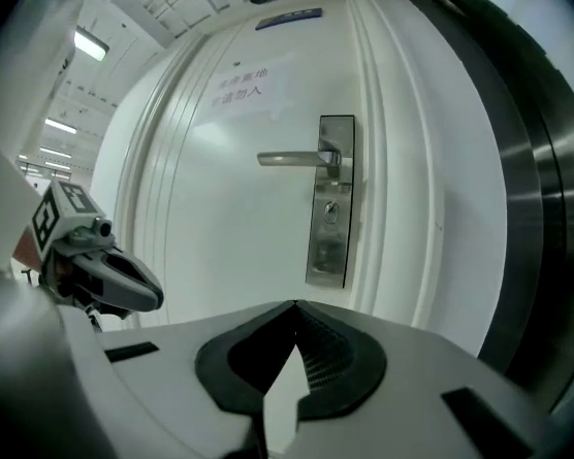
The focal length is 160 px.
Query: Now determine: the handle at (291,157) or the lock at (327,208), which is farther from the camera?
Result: The lock is further away.
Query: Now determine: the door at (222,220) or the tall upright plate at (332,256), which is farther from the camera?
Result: The door is further away.
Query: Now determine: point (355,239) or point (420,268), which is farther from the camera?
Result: Point (355,239) is further away.
